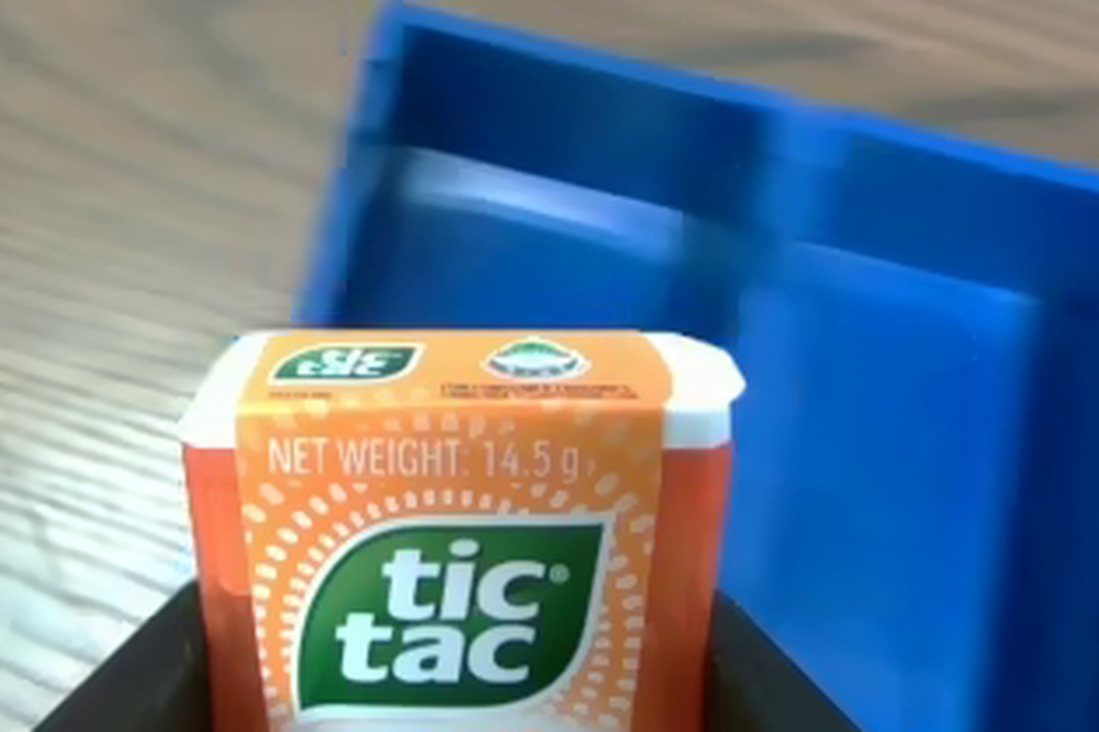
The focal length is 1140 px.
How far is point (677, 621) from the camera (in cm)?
7.5
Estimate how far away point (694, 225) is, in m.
0.312
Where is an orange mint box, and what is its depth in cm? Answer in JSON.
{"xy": [453, 481], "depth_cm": 7.3}
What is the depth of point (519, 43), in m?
0.253
